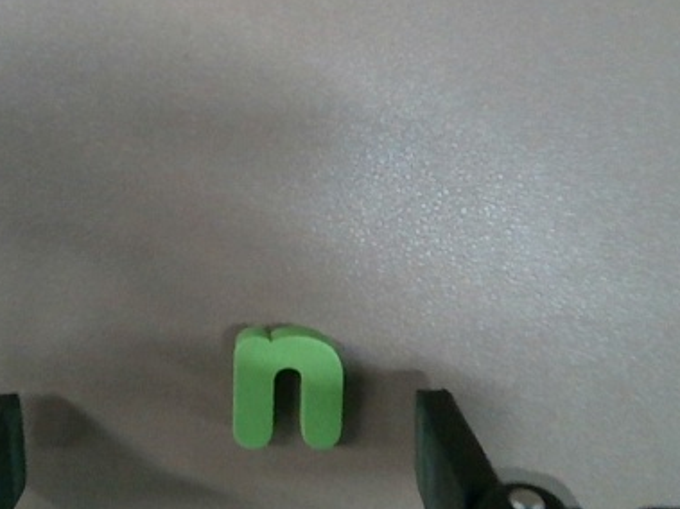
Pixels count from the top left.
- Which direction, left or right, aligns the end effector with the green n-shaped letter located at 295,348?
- Right.
